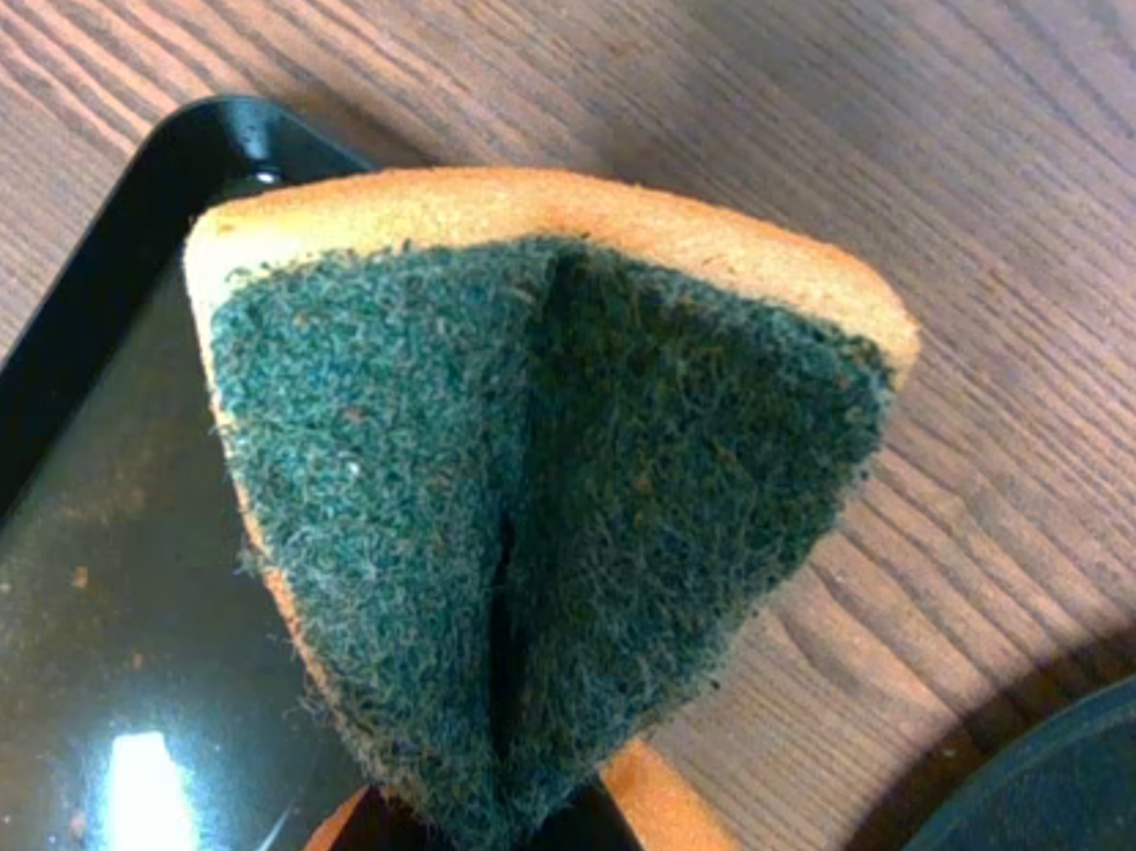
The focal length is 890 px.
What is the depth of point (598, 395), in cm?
6.5
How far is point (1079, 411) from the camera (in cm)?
28.1
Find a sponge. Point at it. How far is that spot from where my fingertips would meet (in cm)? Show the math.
Where the fingertips would meet: at (479, 762), depth ≈ 9.5 cm
Sponge: at (551, 373), depth ≈ 6.7 cm
Forward = object depth − fingertip depth = 6.7 − 9.5 = -2.8 cm
Right of the fingertips ≈ 0.6 cm
Down from the fingertips ≈ -3.9 cm
Total distance = √(forward² + right² + down²) = √((-2.8)² + 0.6² + (-3.9)²) = 4.8 cm
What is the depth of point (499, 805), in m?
0.070
